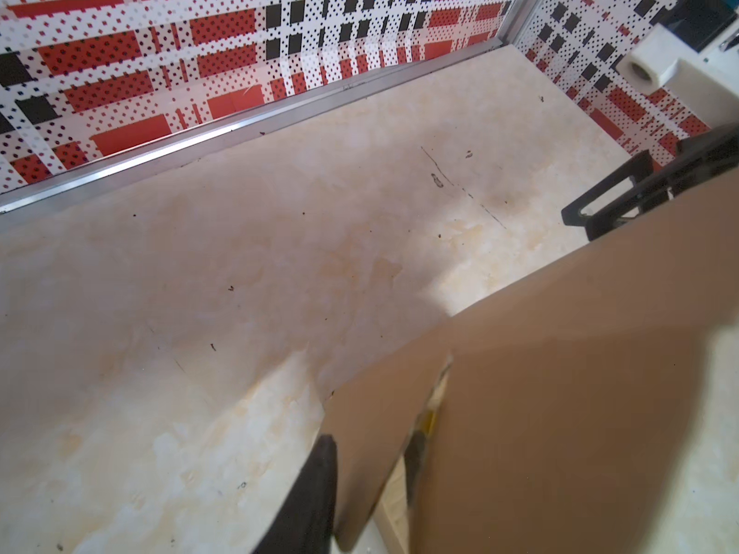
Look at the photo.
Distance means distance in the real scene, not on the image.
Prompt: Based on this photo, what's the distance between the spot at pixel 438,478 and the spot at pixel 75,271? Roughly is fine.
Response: 12 in

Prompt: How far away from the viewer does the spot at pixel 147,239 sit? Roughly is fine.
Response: 11 in

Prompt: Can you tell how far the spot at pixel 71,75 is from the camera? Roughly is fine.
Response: 10 in

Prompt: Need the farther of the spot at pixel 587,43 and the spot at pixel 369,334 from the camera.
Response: the spot at pixel 587,43

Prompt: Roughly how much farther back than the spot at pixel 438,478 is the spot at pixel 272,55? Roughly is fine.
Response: 12 in

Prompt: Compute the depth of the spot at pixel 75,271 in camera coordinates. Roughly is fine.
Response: 10 in

